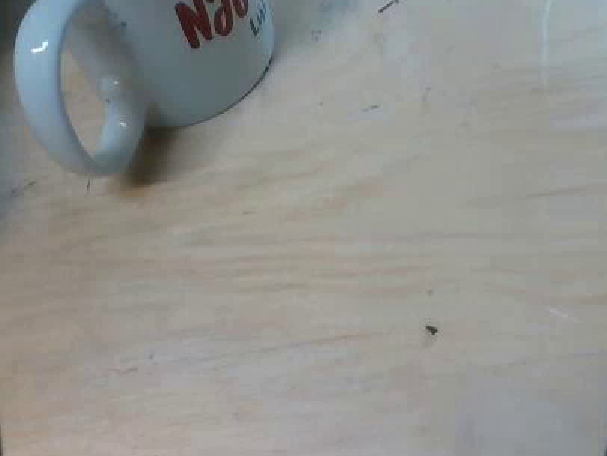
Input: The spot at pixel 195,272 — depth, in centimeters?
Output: 32.4
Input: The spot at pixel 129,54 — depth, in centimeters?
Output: 32.1
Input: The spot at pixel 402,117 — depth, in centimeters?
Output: 34.3
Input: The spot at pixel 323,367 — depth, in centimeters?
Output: 29.7
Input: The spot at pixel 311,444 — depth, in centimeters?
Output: 28.4
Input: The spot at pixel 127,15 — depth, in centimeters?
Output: 30.5
